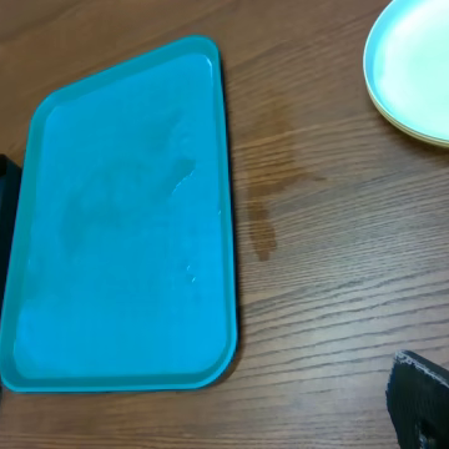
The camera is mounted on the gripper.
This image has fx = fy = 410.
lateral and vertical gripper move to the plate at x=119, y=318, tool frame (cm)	left by 7.9 and down by 19.9
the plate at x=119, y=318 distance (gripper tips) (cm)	34.9
